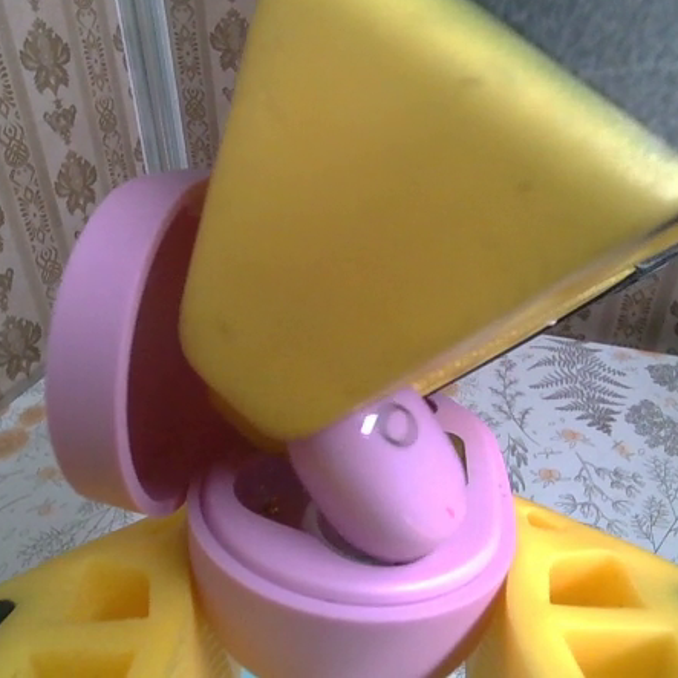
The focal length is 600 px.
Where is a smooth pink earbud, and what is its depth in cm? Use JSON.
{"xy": [381, 472], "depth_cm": 5.7}
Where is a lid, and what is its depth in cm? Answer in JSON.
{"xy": [120, 265], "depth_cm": 5.9}
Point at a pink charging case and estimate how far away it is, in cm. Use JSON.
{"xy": [296, 608], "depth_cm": 6.1}
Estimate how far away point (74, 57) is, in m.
0.649
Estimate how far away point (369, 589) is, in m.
0.061
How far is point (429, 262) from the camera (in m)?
0.041
